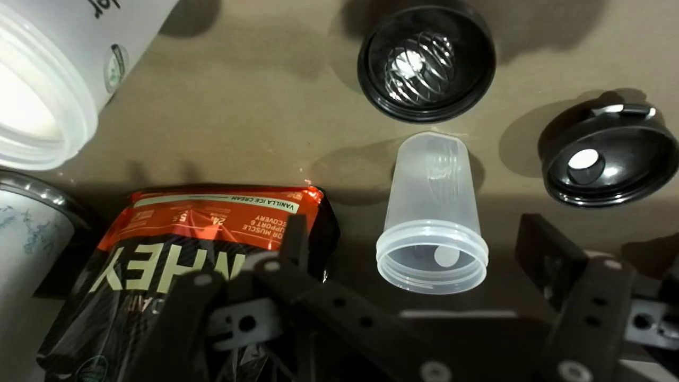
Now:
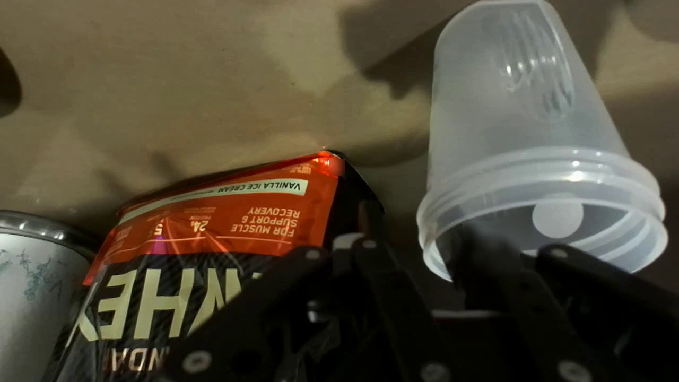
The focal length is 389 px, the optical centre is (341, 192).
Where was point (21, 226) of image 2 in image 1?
[27, 187]
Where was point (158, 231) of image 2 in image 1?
[182, 218]
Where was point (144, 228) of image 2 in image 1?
[168, 214]
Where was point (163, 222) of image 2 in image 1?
[187, 212]
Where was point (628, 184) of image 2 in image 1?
[471, 244]
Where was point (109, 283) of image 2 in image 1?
[137, 249]
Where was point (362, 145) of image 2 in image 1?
[339, 188]
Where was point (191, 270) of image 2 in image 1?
[204, 251]
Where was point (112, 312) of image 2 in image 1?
[141, 270]
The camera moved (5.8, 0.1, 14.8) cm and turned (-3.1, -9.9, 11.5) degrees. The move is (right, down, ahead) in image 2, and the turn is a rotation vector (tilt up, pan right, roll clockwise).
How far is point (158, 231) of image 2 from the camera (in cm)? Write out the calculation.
Match in image 1: (182, 218)
Lens distortion: small
Corrected for the turn = (182, 218) rotated by (3.1, 9.9, -11.5) degrees = (262, 219)
Disparity in x = 262 - 158 = 104 px
Pixels from centre = 262 - 341 = -79 px
Depth = (focal length · move right - pixels from centre · move ahead) / disparity = (389 · 5.8 - (-79) · 14.8) / 104 = (2256.2 - (-1169.2)) / 104 = 3425.4 / 104 = 32.9 cm
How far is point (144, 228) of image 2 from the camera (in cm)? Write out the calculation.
Match in image 1: (168, 214)
Lens distortion: small
Corrected for the turn = (168, 214) rotated by (3.1, 9.9, -11.5) degrees = (249, 218)
Disparity in x = 249 - 144 = 105 px
Pixels from centre = 249 - 341 = -92 px
Depth = (focal length · move right - pixels from centre · move ahead) / disparity = (389 · 5.8 - (-92) · 14.8) / 105 = (2256.2 - (-1361.6)) / 105 = 3617.8 / 105 = 34.5 cm
